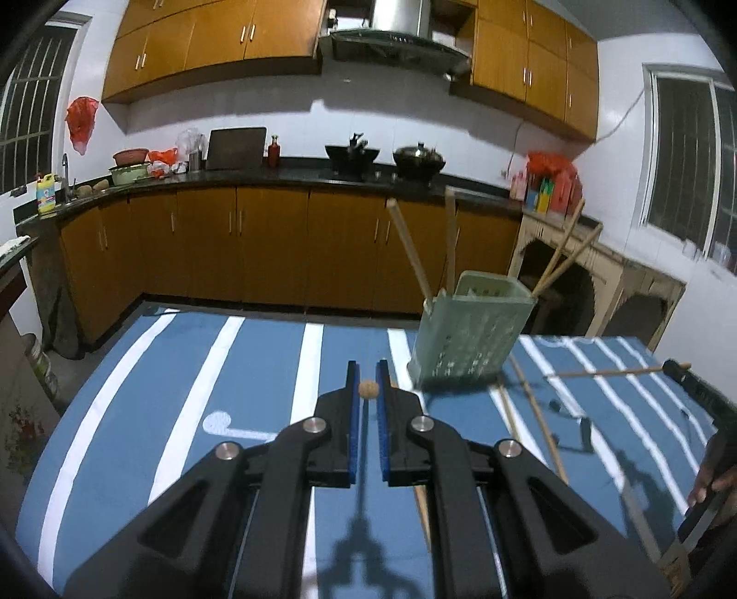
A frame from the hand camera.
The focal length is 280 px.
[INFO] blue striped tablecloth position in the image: (258, 369)
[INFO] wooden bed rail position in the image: Wooden bed rail not found.
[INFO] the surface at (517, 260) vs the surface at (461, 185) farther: The surface at (461, 185).
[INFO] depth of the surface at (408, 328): 1.62 meters.
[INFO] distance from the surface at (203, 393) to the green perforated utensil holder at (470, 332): 0.33 meters.
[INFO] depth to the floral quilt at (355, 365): No floral quilt visible.
